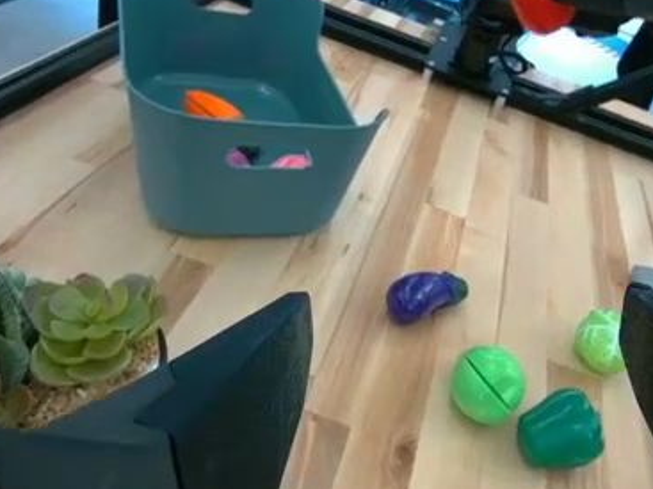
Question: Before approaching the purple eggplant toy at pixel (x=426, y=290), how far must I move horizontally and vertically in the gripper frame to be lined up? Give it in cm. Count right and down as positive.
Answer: [0.1, 14.8]

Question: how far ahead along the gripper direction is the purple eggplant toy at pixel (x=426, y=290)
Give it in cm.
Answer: 29.4

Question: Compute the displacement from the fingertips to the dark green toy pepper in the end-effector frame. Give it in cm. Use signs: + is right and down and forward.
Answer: [8.6, 19.8, 20.5]

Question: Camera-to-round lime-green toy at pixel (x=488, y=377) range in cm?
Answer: 37.3

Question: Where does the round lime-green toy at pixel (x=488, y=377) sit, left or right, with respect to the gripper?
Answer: right

